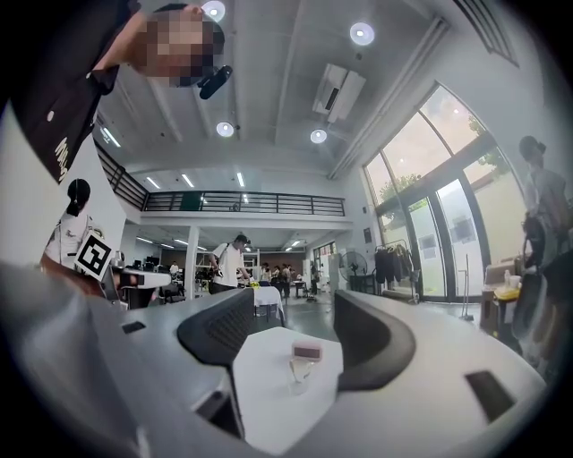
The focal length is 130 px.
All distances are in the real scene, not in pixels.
Straight-line distance, the point at 325,323 to the point at 318,317: 0.45m.
Straight-line distance, the point at 326,106 to the point at 354,265: 4.05m.
Straight-line distance, the point at 276,317 to the point at 246,154: 5.81m.
The point at 326,106 sits 2.63m from the camera.
The camera is separated from the point at 354,265 by 3.16m.
The point at 325,323 has a depth from the camera of 2.43m.
Looking at the point at 246,154 and the point at 318,317, the camera sits closer to the point at 318,317.
